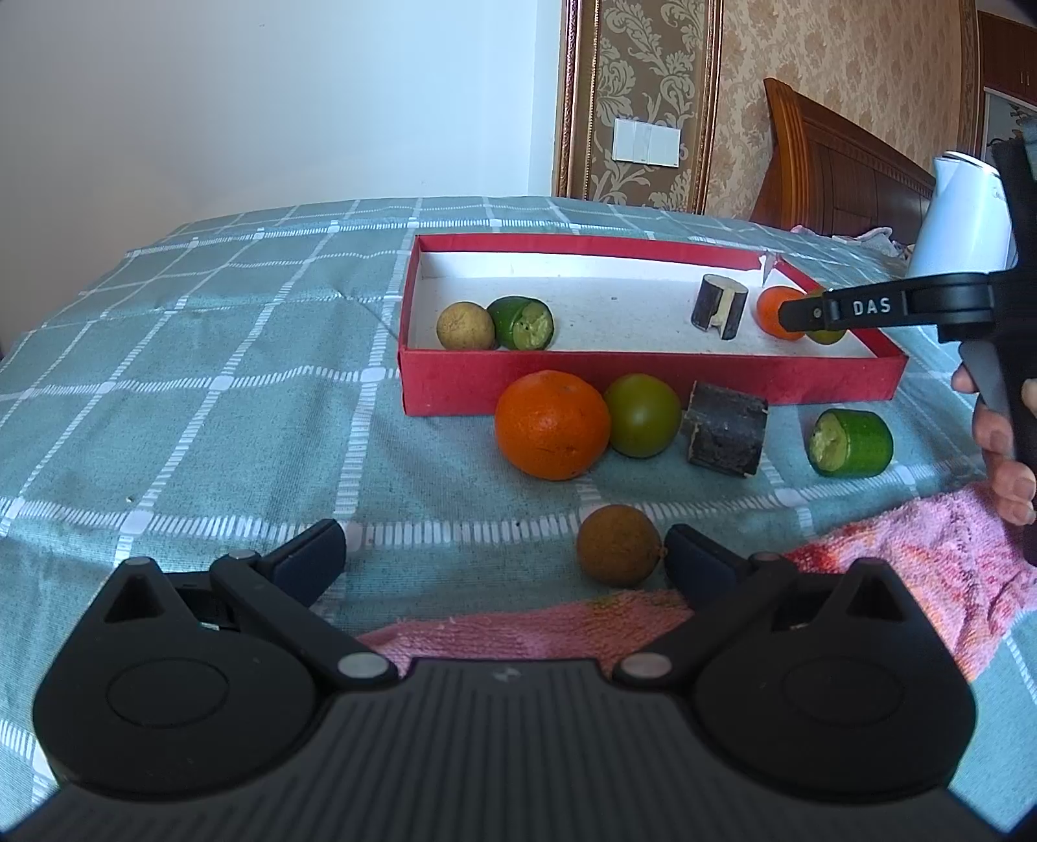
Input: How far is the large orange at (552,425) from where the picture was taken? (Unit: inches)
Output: Approximately 6.6 inches
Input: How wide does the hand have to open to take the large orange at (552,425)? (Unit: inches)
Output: Approximately 1.7 inches
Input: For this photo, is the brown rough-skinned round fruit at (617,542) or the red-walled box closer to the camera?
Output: The brown rough-skinned round fruit
